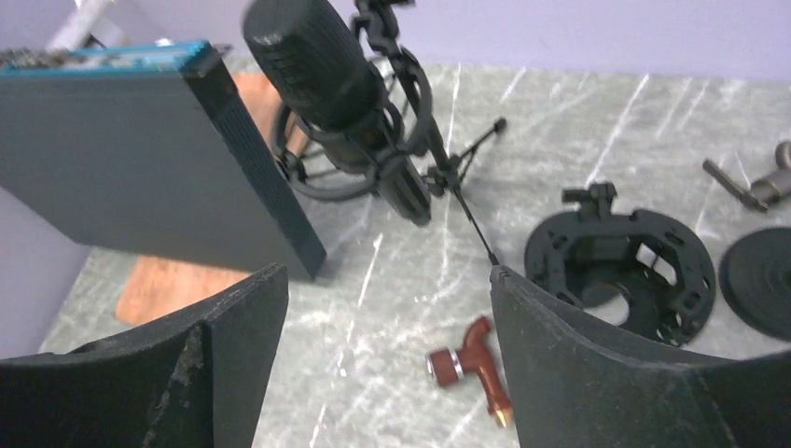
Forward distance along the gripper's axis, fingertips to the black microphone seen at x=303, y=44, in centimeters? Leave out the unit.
7.6
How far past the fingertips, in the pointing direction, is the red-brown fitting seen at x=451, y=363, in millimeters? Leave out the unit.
75
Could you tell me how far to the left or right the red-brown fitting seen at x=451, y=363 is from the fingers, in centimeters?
right: 5.6
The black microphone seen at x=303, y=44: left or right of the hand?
left
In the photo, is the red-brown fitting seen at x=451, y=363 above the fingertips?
no
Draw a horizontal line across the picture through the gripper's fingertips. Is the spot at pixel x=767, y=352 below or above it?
below
